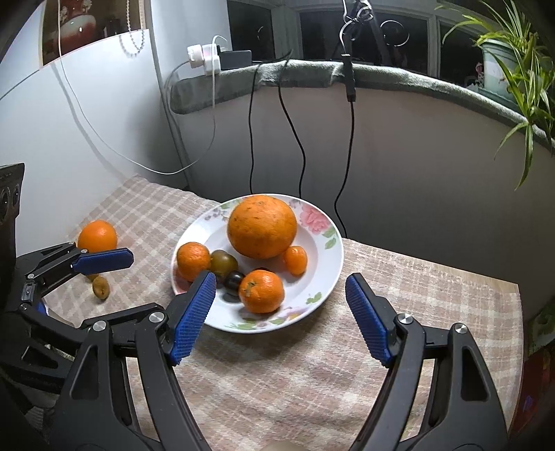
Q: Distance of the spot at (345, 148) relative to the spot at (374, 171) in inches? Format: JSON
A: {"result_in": 2.3}
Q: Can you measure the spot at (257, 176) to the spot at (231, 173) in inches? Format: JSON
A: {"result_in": 3.2}
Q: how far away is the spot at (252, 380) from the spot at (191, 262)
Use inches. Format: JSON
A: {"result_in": 4.5}
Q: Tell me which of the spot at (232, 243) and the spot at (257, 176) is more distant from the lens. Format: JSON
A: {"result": "spot at (257, 176)"}
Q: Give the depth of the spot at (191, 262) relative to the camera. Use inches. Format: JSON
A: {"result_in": 6.9}
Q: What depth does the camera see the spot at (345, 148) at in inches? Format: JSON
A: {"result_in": 12.3}
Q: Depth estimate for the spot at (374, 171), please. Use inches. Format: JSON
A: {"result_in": 12.2}
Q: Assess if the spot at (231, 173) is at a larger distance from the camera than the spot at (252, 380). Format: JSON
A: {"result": true}
